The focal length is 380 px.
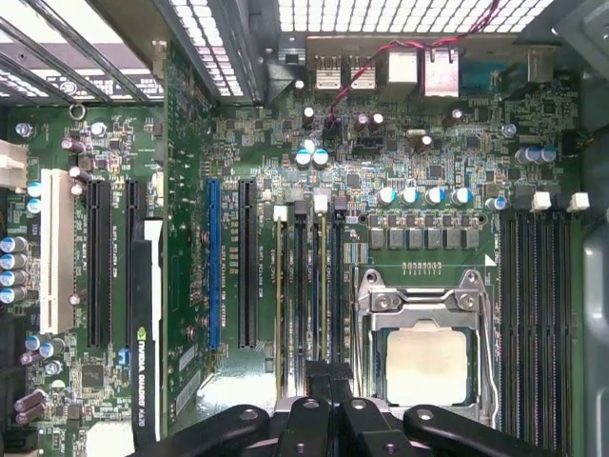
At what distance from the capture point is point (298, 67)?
198 millimetres

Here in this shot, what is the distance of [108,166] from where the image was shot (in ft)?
0.685

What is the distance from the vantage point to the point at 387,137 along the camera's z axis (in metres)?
0.210

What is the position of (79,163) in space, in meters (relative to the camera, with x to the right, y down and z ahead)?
(-0.123, -0.039, 0.206)

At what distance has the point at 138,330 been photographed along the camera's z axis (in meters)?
0.138

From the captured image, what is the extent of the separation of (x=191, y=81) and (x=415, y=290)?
0.152 meters

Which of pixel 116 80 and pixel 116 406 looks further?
pixel 116 406

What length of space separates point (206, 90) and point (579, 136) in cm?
20.4

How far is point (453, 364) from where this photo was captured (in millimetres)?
200

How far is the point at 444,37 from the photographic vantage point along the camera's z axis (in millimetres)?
177

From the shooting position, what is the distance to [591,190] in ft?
0.671

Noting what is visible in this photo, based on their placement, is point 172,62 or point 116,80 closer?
point 172,62

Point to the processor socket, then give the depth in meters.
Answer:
(427,366), 0.200 meters

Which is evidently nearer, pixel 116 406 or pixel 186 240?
pixel 186 240

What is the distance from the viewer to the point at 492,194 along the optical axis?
0.207 m

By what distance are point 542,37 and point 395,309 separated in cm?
15.0

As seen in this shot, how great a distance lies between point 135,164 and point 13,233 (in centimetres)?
7.8

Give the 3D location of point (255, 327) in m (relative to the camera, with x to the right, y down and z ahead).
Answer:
(-0.026, 0.051, 0.205)
